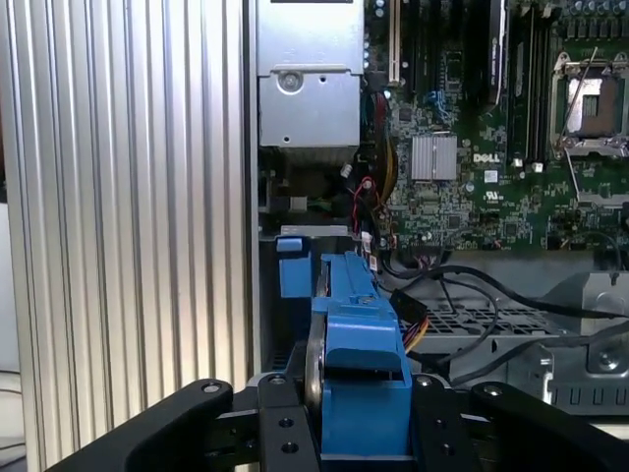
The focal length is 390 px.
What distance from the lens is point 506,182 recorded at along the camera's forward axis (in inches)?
15.13

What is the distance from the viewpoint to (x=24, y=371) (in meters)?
0.430

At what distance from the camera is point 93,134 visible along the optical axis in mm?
408

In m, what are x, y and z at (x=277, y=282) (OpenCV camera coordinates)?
(-0.026, 0.028, 0.266)

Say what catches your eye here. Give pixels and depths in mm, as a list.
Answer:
- carrier (359, 365): 103 mm

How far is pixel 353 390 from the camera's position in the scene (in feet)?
0.330

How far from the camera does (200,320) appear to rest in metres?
0.420

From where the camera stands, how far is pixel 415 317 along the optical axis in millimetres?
238

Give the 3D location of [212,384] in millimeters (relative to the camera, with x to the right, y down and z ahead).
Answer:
(-29, 41, 109)

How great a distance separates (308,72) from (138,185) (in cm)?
25.4

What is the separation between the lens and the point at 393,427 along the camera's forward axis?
0.328ft

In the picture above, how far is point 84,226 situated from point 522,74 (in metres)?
0.472

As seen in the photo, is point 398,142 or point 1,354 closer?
point 398,142

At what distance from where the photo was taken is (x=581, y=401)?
319mm

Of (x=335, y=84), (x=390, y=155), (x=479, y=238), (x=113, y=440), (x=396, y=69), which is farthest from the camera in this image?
(x=479, y=238)

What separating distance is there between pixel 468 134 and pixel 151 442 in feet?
1.246

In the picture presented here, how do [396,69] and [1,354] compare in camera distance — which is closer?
[396,69]

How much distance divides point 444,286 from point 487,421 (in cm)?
29.6
